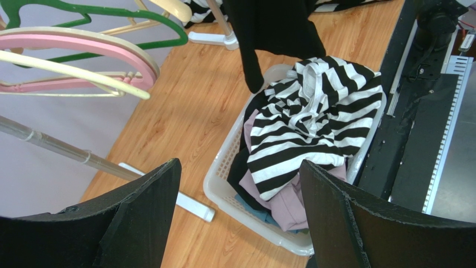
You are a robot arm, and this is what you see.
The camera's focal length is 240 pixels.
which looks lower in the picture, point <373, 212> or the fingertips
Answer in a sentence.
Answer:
Point <373, 212> is lower in the picture.
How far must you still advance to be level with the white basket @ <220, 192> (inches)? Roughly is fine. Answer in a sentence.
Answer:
Along the gripper's pointing direction, the white basket lies ahead of the fingertips by 6 inches.
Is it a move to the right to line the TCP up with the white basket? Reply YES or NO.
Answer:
NO
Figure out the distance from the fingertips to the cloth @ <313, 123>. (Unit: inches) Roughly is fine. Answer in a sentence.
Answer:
The cloth @ <313, 123> sits 14 inches from the gripper's fingertips.
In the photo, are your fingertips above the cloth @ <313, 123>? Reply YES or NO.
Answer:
NO.
